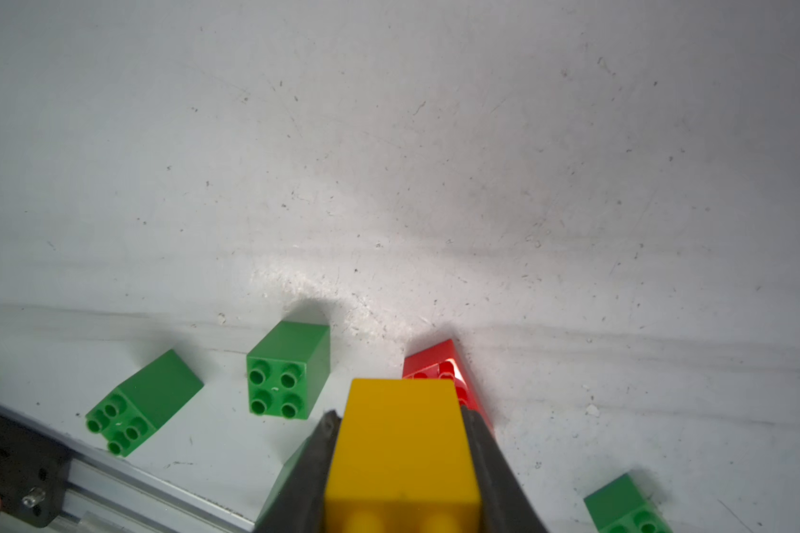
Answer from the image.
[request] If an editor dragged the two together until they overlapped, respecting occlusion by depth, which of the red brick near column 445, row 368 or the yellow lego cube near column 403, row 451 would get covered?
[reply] the red brick
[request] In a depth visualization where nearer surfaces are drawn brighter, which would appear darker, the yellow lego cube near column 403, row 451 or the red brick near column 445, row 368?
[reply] the red brick
